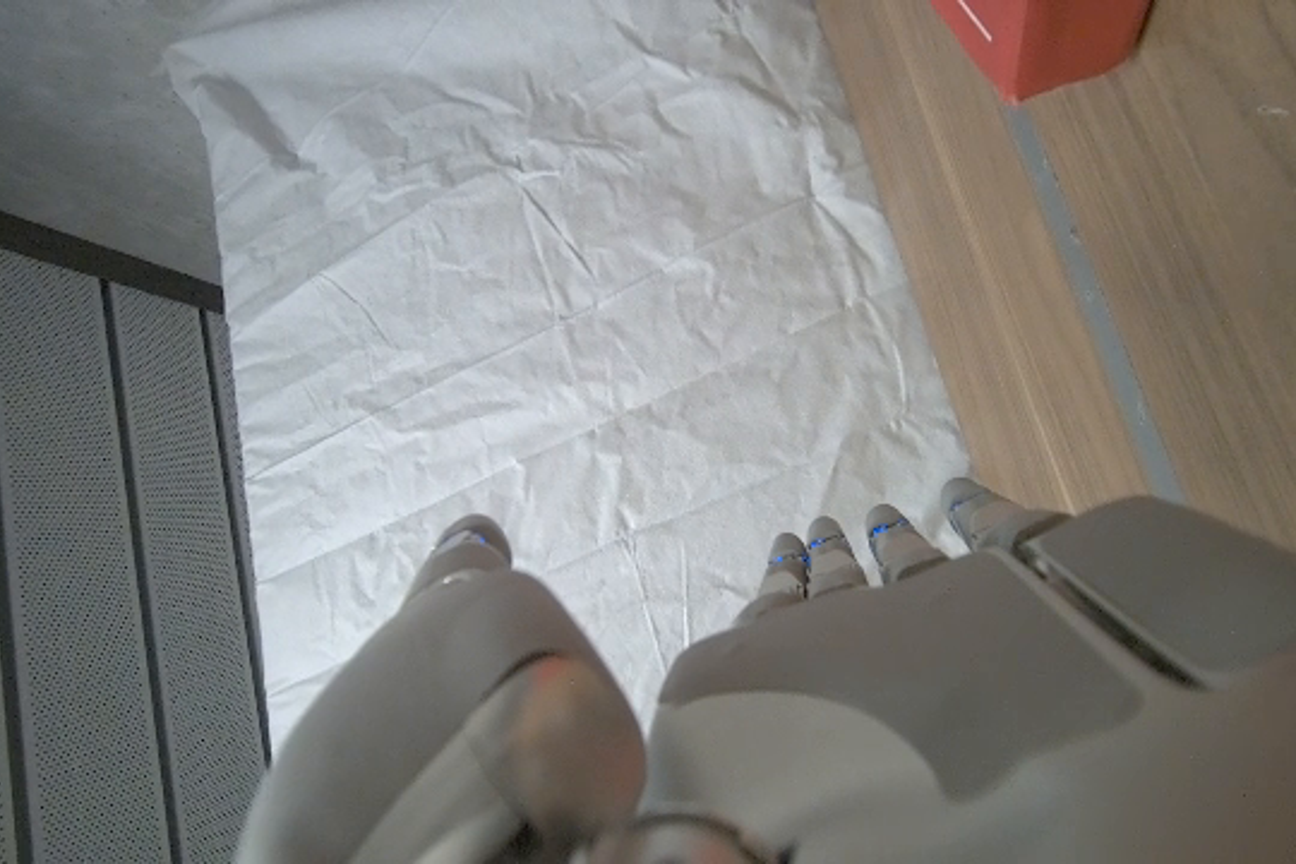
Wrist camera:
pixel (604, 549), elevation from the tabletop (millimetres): 361
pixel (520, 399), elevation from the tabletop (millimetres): 418
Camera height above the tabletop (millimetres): 135
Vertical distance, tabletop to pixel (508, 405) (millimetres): 434
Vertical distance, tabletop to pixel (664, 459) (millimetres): 275
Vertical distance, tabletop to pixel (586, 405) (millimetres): 344
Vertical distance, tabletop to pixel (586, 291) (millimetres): 314
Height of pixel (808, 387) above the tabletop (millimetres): 117
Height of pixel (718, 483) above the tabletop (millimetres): 227
